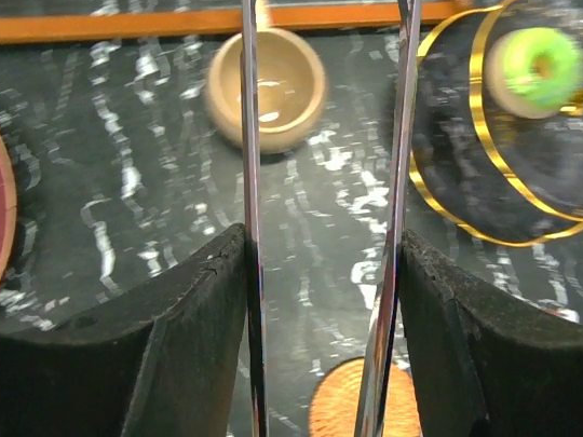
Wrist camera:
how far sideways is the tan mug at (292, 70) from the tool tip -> About 3.0 centimetres to the left.
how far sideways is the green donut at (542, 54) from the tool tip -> About 15.7 centimetres to the right.
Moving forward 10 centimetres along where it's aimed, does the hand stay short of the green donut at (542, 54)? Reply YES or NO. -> YES
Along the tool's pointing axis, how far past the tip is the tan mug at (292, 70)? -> 24.3 centimetres from the fingertips.
